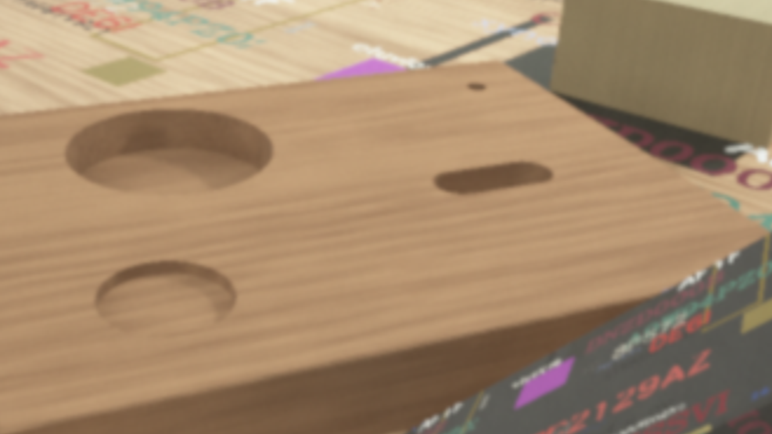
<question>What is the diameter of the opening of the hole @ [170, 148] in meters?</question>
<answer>0.053</answer>
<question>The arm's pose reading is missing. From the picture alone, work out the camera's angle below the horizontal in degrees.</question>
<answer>28</answer>
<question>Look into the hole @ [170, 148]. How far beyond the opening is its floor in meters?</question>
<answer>0.012</answer>
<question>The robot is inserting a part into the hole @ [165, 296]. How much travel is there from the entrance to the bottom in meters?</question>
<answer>0.003</answer>
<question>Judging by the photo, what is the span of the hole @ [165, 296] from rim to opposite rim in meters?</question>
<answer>0.028</answer>
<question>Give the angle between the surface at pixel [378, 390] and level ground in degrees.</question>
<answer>90</answer>
